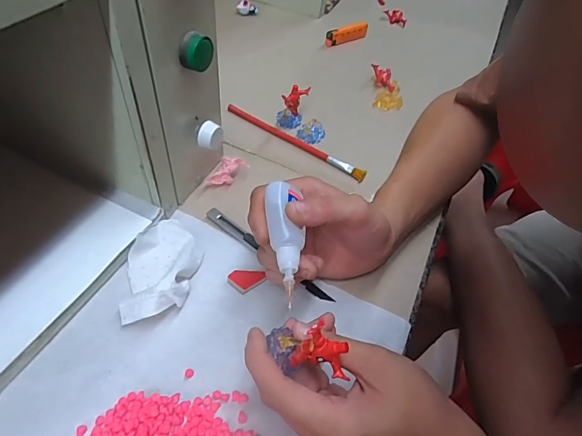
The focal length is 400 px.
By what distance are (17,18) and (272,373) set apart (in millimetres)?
225

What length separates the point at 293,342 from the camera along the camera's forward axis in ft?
0.87

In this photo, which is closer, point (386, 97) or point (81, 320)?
point (81, 320)

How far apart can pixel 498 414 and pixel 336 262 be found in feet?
0.91

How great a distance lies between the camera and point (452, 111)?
0.43 meters

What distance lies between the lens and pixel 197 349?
0.32 metres

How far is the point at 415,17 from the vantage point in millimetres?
725

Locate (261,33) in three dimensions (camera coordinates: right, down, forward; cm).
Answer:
(-4.9, -31.4, 68.2)

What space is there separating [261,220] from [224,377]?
0.12 metres

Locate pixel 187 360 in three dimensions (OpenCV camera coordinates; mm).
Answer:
(-79, 110, 309)

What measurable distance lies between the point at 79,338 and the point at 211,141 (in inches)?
7.76

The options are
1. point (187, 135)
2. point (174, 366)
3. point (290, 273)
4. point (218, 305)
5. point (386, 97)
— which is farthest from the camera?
point (386, 97)

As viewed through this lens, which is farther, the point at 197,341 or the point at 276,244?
the point at 197,341

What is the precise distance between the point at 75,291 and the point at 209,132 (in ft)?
0.57

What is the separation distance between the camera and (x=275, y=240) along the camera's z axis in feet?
0.93

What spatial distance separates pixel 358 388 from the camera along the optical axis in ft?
0.82

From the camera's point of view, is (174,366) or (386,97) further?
(386,97)

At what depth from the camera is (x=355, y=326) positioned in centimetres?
33.7

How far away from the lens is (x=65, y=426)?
0.27m

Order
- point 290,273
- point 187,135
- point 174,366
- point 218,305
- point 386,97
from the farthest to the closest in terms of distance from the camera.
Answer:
point 386,97
point 187,135
point 218,305
point 174,366
point 290,273

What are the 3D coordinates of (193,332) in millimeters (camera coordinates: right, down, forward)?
(-79, 92, 324)

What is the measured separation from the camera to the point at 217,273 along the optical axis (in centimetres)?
35.7

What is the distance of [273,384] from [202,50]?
0.818ft
